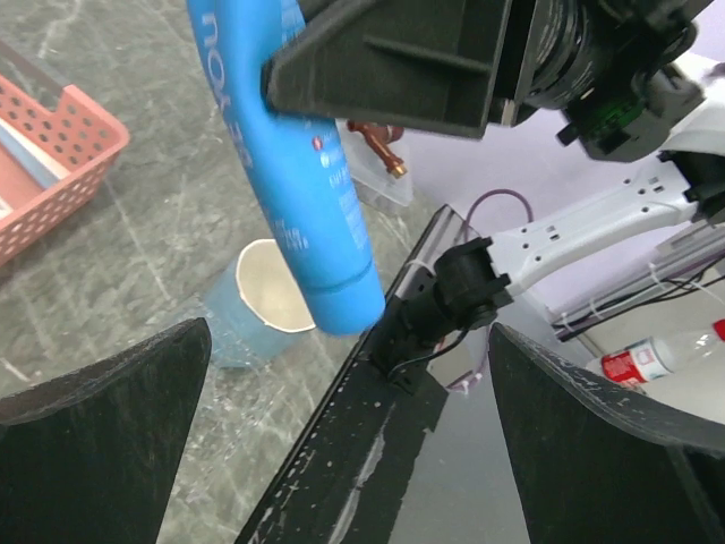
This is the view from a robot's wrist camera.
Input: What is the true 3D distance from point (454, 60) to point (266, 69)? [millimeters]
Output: 66
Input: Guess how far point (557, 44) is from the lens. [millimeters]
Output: 206
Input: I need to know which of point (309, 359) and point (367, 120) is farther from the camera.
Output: point (309, 359)
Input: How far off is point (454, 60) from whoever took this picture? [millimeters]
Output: 162
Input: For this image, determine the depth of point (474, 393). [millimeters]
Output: 628
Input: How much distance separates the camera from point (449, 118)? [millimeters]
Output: 175
